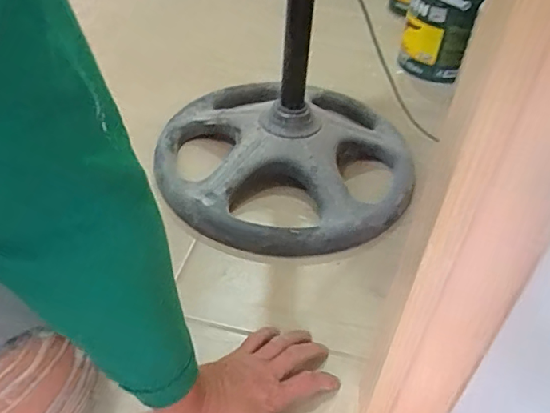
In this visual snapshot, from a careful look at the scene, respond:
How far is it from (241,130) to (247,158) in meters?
0.064

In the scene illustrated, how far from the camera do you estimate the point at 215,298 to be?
2.088 ft

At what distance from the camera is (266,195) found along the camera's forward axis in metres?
0.769

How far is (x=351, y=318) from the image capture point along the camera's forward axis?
619 millimetres

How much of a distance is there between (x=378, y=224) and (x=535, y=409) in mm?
308

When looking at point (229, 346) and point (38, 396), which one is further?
point (229, 346)

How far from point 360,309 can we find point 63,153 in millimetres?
451

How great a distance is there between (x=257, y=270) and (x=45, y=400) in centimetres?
29.4

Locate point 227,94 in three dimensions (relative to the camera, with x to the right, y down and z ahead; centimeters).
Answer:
(-8.6, -21.2, 93.7)

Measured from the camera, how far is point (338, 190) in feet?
2.411

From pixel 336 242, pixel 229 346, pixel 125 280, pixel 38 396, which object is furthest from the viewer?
pixel 336 242

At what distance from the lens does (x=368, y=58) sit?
3.751 feet

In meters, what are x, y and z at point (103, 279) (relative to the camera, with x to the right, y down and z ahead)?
(-0.109, 0.046, 0.335)

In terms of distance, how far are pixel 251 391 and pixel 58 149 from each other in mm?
338

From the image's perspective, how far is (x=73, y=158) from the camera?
27.3cm

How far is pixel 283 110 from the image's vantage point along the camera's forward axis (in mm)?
762

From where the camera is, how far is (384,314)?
0.623m

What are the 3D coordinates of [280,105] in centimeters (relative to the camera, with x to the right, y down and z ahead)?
(1.0, -15.8, 76.9)

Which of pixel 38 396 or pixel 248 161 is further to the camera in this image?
pixel 248 161

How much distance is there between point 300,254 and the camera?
0.686 m

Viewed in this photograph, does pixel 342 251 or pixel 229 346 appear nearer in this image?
pixel 229 346

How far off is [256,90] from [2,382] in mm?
642

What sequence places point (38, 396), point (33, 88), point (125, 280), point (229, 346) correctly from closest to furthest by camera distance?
point (33, 88) < point (125, 280) < point (38, 396) < point (229, 346)
